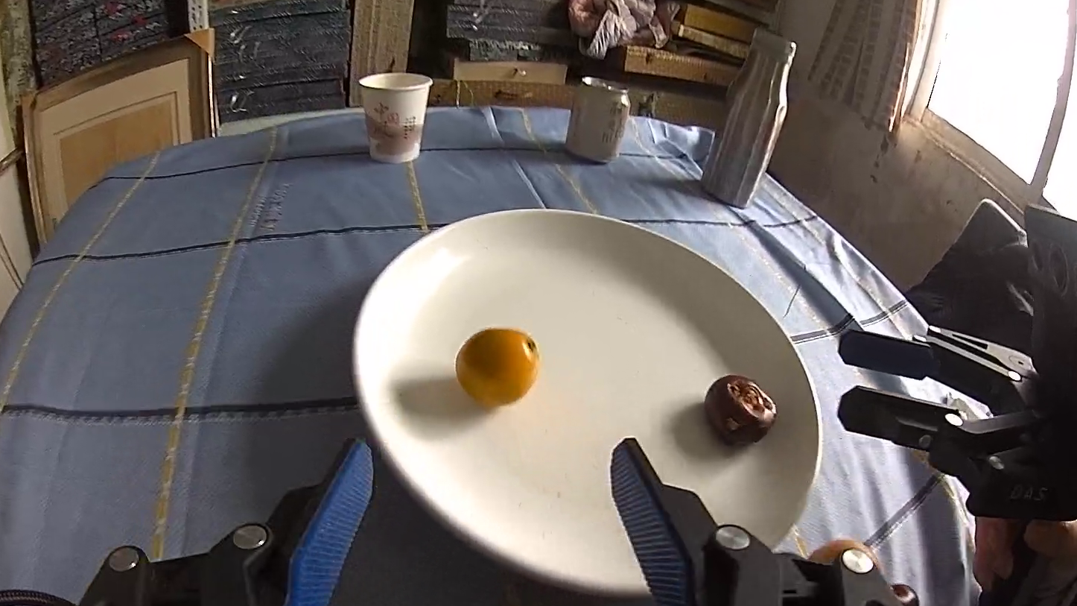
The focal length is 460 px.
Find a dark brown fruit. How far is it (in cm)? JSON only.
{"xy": [741, 409], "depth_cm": 20.9}
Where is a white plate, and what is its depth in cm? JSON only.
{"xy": [646, 260], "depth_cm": 31.2}
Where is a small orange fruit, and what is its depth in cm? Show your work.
Location: (497, 376)
Opposite edges: (456, 376), (539, 357)
Span in the image = √((539 - 456)² + (376 - 357)²) = 85 px
Real span ≈ 3.9 cm
Depth = focal length · real span / span in the image = 460 · 3.9 / 85 = 21.1 cm
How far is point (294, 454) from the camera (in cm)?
20.1
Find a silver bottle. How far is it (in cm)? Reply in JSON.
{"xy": [751, 118], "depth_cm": 40.4}
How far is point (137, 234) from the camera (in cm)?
31.5
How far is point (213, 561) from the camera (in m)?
0.062
